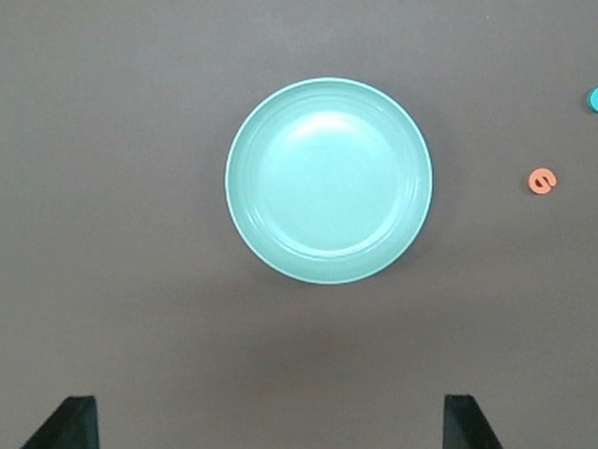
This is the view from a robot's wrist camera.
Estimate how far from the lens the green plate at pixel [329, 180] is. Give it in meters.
Depth: 0.575 meters.
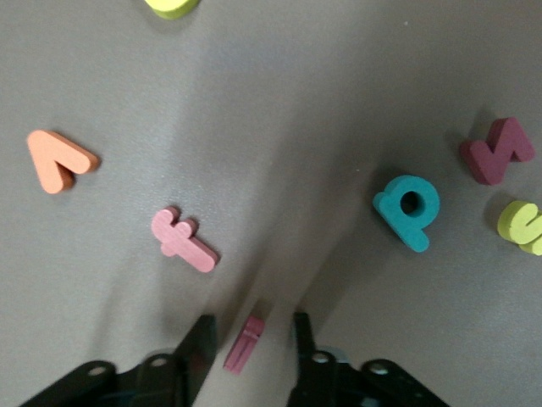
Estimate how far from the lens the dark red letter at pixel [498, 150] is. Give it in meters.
Depth: 0.140 meters.
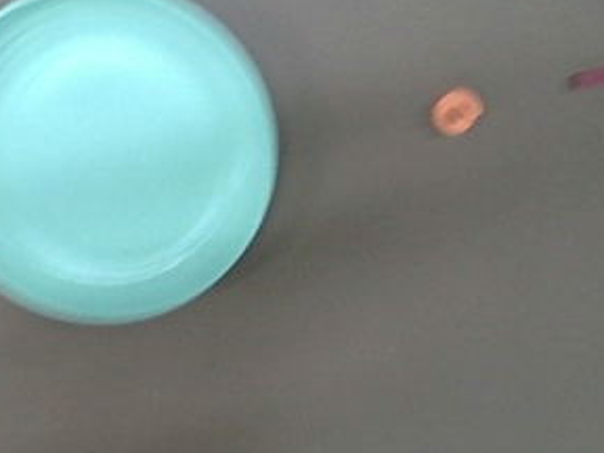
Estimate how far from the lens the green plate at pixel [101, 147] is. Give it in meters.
Depth: 0.470 meters.
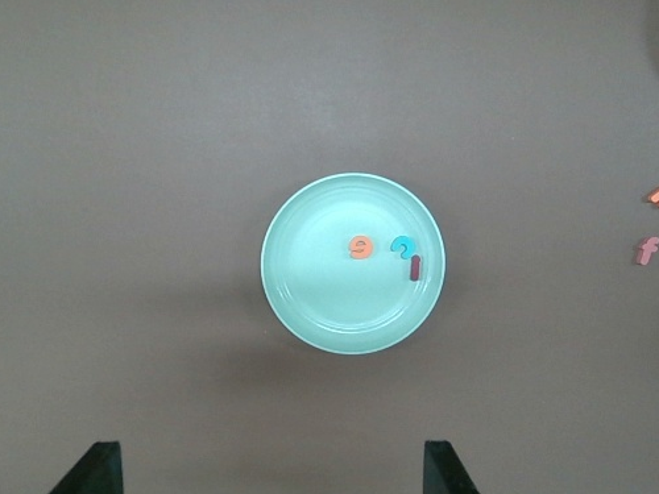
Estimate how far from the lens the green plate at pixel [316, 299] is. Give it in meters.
Depth: 0.569 meters.
